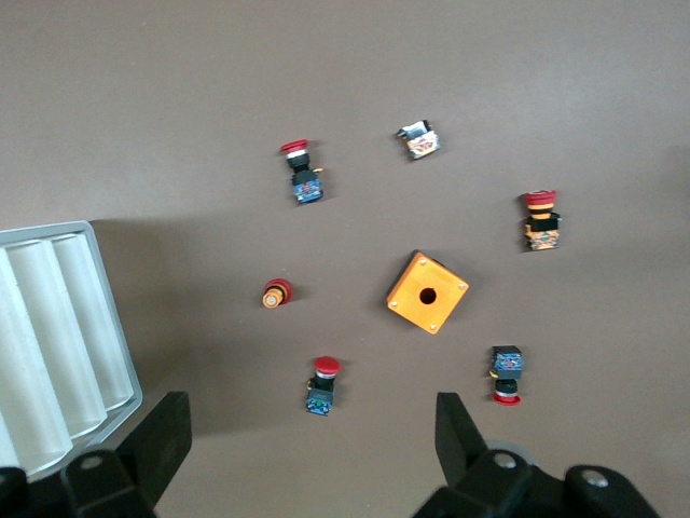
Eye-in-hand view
Q1. depth of pixel (416, 106)
Roughly is fine. Write numbers in words.
A1. Fifty-four centimetres.

Q2. Work out how far pixel (247, 111) is from the camera's viewpoint. Roughly is fine. Write numbers in words.
A2. Fifty-five centimetres.

Q3. Quick one: depth of pixel (258, 413)? Roughly is fine. Write numbers in words.
A3. Sixty-four centimetres.

Q4. Depth estimate for pixel (165, 214), please. Roughly is fine. Write numbers in words.
A4. Fifty-eight centimetres.

Q5. How far does the camera sit from pixel (670, 91)? Roughly is fine. Write numbers in words.
A5. Fifty-two centimetres.

Q6. From where this photo was taken, how far away is pixel (402, 259)? Roughly is fine. Write numbers in words.
A6. Fifty-eight centimetres.

Q7. Tell me if pixel (271, 492) is beyond 110 centimetres from the camera.
A7. No.

Q8. distance from pixel (402, 259) to pixel (670, 91)? Roughly is fine. Write numbers in words.
A8. Forty centimetres.

